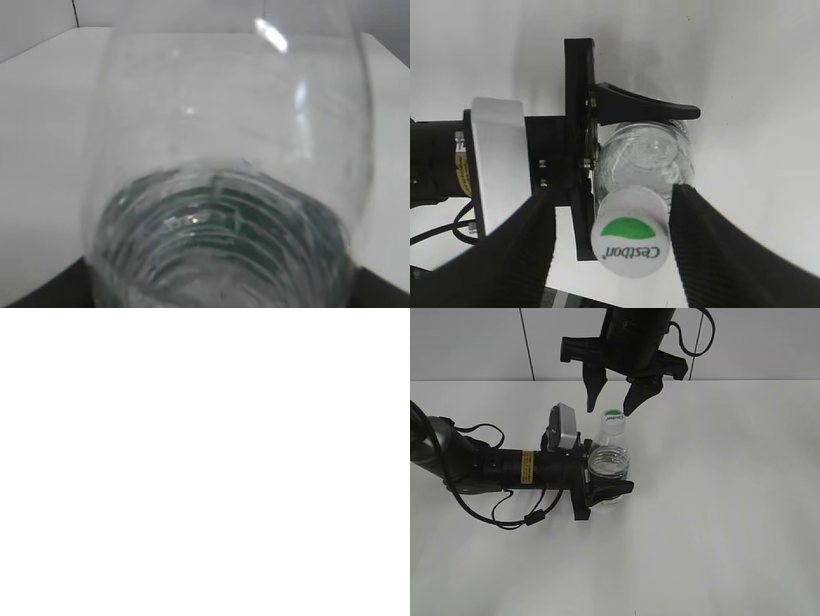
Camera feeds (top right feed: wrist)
To center the small round white screw cap at pixel (631, 240) on the tool axis, the gripper moves 0.007 meters right and 0.013 meters down.
